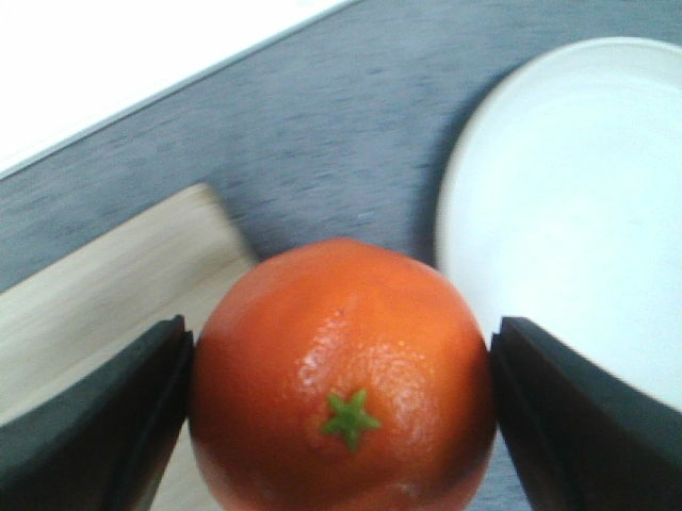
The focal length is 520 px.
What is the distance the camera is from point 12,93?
20.8cm

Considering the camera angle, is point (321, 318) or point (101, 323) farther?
point (101, 323)

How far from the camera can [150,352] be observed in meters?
0.09

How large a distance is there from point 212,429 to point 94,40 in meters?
0.19

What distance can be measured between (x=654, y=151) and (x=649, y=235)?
44 mm

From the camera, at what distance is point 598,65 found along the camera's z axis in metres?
0.24

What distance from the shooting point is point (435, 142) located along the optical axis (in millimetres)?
246

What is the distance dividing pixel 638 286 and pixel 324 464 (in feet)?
0.71

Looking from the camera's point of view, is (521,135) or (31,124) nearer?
(31,124)

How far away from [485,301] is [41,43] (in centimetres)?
21.6

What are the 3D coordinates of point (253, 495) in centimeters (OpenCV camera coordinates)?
(-1.5, 4.5, 9.0)

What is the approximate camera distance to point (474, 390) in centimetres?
10.0

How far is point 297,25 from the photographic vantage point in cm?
23.6

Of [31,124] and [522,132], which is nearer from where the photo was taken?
[31,124]

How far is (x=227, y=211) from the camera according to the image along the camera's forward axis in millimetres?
219

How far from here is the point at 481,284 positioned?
0.763ft

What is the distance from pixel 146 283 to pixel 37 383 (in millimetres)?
47

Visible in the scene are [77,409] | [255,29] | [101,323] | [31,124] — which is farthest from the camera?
[255,29]

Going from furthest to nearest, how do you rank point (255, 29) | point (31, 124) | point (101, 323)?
point (255, 29)
point (31, 124)
point (101, 323)

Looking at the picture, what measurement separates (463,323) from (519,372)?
0.01 m

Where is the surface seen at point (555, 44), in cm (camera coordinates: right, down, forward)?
(11.1, -9.8, 27.4)

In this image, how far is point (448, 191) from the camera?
0.751 feet

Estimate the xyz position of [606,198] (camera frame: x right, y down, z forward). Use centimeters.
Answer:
(12.9, -1.6, 25.6)
